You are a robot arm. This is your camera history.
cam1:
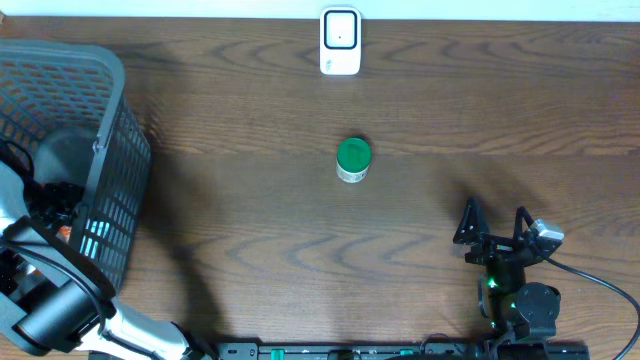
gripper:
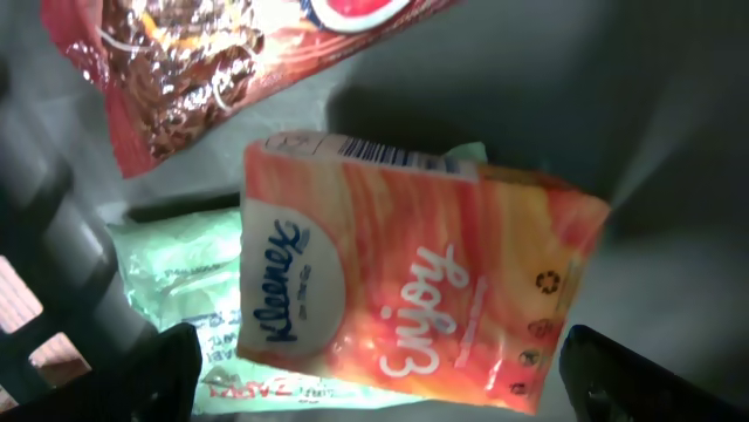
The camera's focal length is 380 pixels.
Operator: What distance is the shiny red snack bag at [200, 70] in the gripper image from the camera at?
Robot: 3.7 inches
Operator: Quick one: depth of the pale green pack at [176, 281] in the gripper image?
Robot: 4.8 inches
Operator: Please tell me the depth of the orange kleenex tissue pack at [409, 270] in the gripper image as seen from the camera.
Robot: 3.0 inches
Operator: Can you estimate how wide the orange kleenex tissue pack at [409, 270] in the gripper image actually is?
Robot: 2.8 inches
